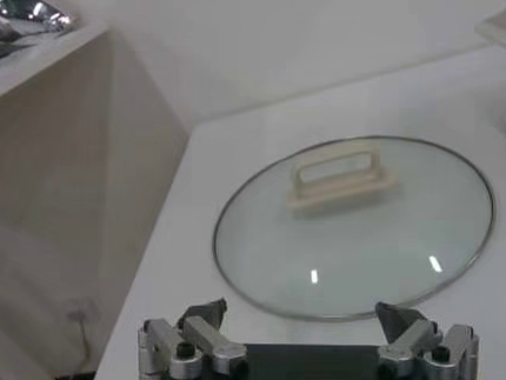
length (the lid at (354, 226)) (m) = 0.273
